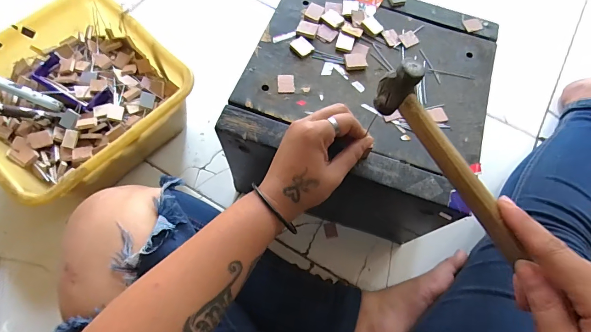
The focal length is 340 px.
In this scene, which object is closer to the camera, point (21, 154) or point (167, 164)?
point (21, 154)

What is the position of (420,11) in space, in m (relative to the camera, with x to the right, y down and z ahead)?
(0.163, -0.200, 0.433)

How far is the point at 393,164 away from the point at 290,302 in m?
0.222

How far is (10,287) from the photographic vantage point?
1.597 ft

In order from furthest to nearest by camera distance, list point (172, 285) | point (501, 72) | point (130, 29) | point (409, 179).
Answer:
point (501, 72), point (130, 29), point (409, 179), point (172, 285)

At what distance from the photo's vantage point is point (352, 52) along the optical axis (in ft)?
1.315

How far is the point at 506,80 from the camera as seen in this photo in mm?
694

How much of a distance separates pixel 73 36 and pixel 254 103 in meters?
0.393

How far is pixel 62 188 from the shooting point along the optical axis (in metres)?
0.416

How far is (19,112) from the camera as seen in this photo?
471mm

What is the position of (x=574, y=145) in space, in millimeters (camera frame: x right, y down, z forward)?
(436, -32, 515)

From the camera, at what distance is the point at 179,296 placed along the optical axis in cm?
25.3

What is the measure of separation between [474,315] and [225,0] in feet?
2.314

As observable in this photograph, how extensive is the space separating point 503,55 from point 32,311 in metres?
0.976

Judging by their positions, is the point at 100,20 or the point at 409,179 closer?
the point at 409,179

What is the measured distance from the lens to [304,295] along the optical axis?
435 millimetres

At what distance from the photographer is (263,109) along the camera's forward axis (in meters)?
0.369

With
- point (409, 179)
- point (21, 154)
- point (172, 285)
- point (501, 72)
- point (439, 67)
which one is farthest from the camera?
point (501, 72)

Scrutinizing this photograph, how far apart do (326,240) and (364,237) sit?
0.202ft

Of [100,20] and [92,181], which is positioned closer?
[92,181]

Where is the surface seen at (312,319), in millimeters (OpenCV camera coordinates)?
(22, 196, 425)

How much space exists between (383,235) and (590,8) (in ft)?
2.357

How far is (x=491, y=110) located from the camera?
65.3 centimetres
